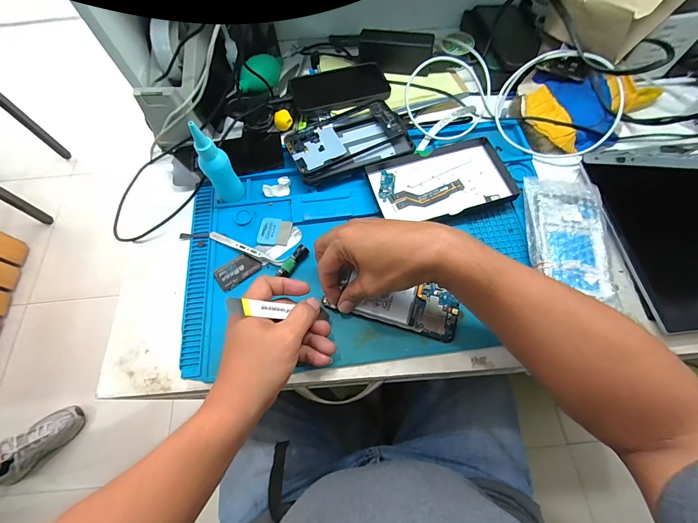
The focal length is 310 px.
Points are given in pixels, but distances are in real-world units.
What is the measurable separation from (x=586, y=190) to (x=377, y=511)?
0.44m

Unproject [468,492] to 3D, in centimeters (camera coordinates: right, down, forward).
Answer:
(12.8, 24.9, 33.9)

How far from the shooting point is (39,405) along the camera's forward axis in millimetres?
1159

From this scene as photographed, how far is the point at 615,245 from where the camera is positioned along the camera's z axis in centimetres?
38.8

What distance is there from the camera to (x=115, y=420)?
107.5 centimetres

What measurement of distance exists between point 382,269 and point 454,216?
6.50 inches

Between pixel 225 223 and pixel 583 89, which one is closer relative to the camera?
pixel 225 223

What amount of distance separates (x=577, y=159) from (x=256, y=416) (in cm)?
52.8

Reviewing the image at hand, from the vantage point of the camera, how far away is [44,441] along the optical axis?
0.94 m

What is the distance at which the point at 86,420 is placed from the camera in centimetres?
103.8

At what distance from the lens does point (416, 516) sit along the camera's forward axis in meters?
0.27

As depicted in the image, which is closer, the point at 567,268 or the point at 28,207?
the point at 567,268

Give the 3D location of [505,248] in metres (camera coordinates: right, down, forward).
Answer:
(0.199, -0.016, 0.400)

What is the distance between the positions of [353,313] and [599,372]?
226mm

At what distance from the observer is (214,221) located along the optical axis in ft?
1.40

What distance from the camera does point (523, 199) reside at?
1.366 ft

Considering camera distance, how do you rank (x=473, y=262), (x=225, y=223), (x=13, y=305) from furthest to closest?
(x=13, y=305)
(x=225, y=223)
(x=473, y=262)

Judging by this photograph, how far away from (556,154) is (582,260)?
7.30 inches

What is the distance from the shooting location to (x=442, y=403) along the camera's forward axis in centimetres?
51.4

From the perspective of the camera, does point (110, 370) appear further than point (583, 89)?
No

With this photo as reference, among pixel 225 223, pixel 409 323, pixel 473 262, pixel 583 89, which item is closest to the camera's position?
pixel 473 262

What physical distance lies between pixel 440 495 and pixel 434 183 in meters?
0.36

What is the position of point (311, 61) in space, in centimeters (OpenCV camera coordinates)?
(-6.6, -34.8, 54.8)
